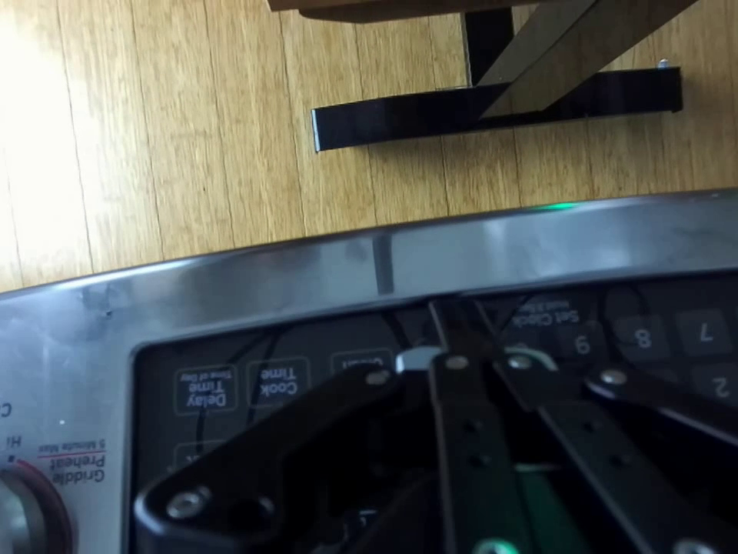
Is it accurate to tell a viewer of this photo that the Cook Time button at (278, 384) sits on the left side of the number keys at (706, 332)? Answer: yes
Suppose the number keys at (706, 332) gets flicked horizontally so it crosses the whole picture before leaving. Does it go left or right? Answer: left
